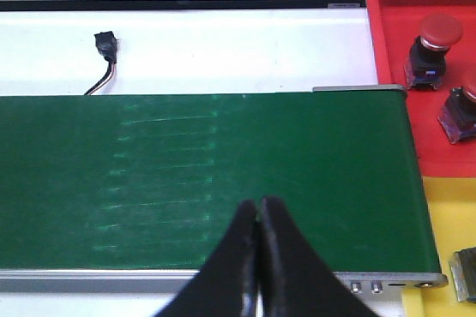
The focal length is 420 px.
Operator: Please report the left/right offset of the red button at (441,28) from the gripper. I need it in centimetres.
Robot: 15.7 right
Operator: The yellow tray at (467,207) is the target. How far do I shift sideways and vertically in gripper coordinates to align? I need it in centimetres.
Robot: 17.5 right; 13.0 down
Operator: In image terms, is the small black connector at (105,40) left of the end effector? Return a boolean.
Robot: True
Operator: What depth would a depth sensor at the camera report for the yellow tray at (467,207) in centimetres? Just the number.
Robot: 36.5
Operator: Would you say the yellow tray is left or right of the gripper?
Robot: right
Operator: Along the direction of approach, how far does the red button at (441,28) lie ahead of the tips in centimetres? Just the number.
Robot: 28.4
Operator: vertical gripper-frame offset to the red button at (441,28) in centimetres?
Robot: 1.2 up
